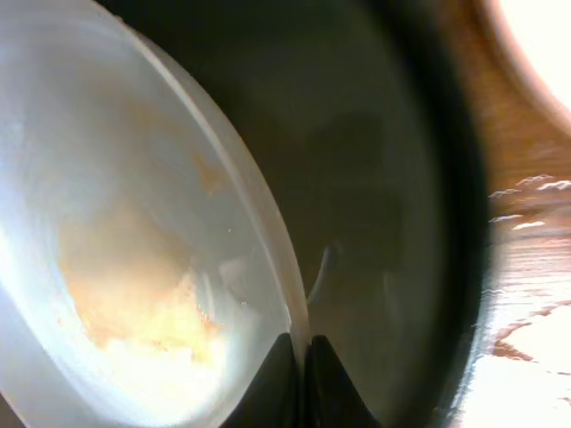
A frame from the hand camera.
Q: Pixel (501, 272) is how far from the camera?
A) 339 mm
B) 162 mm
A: B) 162 mm
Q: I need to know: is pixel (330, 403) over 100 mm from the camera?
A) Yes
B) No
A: B) No
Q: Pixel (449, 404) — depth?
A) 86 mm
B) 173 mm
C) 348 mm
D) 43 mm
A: B) 173 mm
